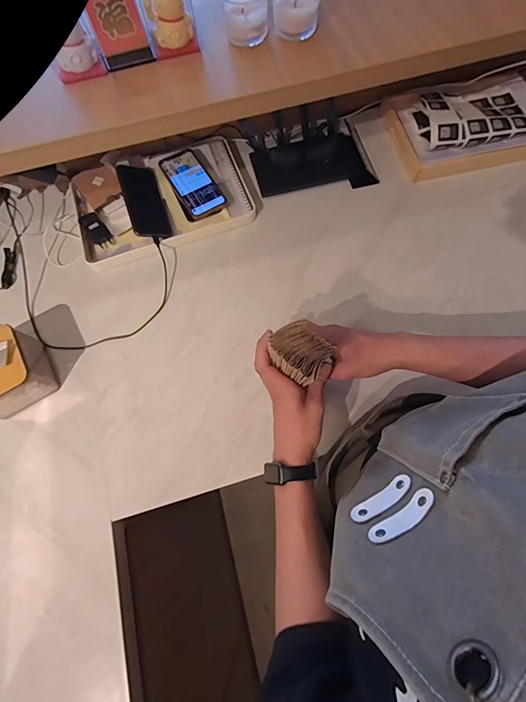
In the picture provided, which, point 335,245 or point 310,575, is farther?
point 335,245

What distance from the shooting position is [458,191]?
0.66 m

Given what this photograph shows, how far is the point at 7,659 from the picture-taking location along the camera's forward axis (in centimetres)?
48.7

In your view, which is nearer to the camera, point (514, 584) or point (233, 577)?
point (514, 584)

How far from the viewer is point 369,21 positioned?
21.14 inches

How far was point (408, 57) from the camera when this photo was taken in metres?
0.51

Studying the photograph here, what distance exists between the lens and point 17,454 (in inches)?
22.40

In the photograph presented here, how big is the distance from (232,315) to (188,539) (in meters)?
0.90

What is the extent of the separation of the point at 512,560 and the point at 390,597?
80 millimetres

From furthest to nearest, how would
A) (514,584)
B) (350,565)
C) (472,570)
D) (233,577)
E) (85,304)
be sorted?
(233,577) → (85,304) → (350,565) → (472,570) → (514,584)

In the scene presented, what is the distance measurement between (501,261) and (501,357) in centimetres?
33.9

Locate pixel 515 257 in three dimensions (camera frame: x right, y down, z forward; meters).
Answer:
(0.487, -0.183, 0.623)

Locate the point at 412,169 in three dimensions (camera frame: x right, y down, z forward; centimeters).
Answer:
(31.4, -38.4, 67.1)

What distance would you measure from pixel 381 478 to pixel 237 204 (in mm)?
568

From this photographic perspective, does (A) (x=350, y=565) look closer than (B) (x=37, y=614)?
Yes

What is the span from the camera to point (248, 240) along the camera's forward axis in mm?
657

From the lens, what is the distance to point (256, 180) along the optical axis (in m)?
0.69

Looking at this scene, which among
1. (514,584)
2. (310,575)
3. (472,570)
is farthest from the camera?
(310,575)

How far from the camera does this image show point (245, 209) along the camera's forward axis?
2.185ft

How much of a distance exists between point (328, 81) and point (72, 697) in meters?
0.95

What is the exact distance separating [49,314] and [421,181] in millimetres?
789

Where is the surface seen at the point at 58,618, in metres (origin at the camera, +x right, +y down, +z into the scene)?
(-0.285, 0.369, 0.500)

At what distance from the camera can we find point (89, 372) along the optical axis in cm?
60.1
